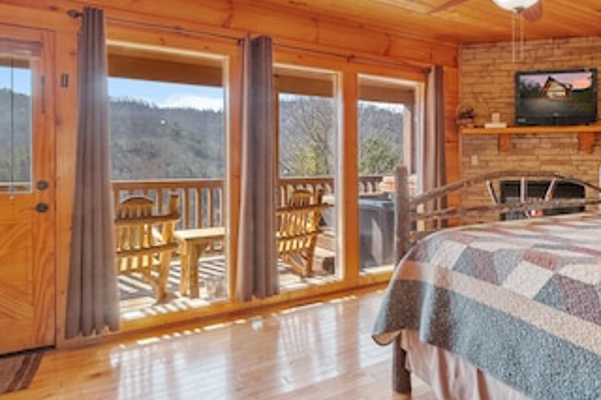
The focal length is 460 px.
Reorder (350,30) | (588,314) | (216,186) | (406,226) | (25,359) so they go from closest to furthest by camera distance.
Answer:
(588,314)
(406,226)
(25,359)
(350,30)
(216,186)

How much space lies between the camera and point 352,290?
14.5 feet

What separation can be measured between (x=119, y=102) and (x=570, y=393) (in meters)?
4.30

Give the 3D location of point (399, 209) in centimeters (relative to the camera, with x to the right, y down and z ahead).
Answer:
(55, 4, 243)

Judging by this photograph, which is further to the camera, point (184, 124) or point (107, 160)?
point (184, 124)

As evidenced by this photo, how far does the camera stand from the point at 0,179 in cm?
326

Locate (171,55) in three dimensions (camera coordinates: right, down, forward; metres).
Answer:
(-0.96, -1.15, 3.80)

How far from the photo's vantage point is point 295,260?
15.7ft

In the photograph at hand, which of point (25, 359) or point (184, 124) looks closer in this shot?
point (25, 359)

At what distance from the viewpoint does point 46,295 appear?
3367 millimetres

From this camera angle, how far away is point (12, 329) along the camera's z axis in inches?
131

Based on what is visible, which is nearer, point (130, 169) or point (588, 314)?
point (588, 314)

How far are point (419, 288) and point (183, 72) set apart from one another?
11.1ft

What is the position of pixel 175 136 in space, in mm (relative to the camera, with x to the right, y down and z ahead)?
(-1150, -650, 4792)

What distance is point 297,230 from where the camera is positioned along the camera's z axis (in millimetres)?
4526

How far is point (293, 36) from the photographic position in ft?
13.0

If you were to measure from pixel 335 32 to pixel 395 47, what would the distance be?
0.70 metres

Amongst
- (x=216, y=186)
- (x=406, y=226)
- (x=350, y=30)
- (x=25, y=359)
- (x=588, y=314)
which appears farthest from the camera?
(x=216, y=186)

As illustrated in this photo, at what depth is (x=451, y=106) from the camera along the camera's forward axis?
479cm

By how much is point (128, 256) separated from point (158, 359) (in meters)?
1.19

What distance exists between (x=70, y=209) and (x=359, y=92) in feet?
8.38

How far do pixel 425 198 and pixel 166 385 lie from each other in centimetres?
174

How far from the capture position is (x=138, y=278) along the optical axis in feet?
16.0
